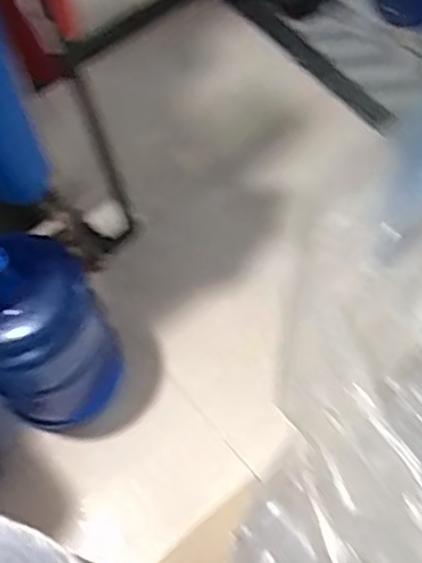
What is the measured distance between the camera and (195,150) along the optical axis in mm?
1808

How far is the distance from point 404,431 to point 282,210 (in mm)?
878

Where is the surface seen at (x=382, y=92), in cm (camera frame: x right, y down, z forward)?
(49.9, -55.1, 200.2)

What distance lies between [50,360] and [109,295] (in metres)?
0.390

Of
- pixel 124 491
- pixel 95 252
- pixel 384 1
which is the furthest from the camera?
pixel 384 1

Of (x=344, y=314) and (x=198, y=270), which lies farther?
(x=198, y=270)

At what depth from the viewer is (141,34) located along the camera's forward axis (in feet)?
6.683

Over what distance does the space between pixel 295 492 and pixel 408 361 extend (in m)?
0.193

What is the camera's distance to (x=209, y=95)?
1.812 metres

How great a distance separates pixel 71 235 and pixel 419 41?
111.4 centimetres

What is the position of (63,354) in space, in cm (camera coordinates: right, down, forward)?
(-24.3, 12.1, 114.9)

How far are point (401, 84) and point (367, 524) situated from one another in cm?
172.3

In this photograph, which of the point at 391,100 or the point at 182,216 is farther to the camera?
the point at 391,100

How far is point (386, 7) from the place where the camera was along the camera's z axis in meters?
1.891

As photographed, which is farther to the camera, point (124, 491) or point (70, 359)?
point (124, 491)

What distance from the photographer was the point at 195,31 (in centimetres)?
202.6

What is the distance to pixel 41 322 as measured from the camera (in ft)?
3.675

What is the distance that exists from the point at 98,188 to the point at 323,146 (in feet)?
1.773

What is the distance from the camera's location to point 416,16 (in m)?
1.883

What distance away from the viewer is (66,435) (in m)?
1.411

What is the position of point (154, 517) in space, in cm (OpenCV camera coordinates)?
(-11.4, 47.9, 141.3)

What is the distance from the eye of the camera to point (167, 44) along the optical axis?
2.037 metres

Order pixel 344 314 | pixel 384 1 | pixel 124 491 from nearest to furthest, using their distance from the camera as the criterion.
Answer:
pixel 344 314 → pixel 124 491 → pixel 384 1
